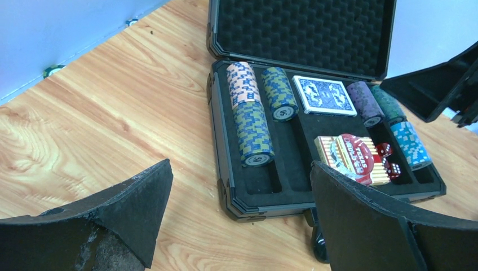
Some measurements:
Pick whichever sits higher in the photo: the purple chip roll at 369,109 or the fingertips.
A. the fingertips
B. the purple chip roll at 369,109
B
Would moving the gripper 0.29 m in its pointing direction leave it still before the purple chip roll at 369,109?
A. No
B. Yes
A
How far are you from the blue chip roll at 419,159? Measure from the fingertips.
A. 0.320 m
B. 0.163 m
A
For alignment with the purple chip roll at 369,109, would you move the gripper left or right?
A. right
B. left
A
